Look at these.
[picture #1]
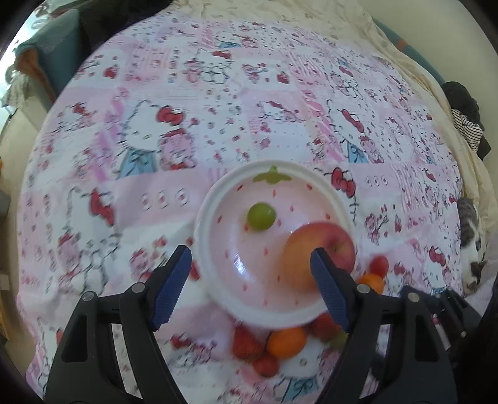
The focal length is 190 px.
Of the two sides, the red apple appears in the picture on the right.
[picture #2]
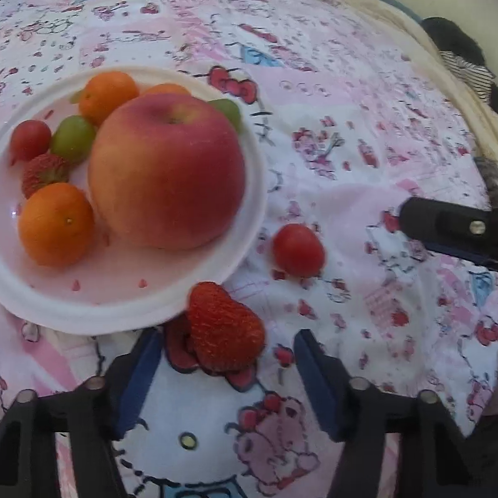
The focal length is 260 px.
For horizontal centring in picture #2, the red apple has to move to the right.
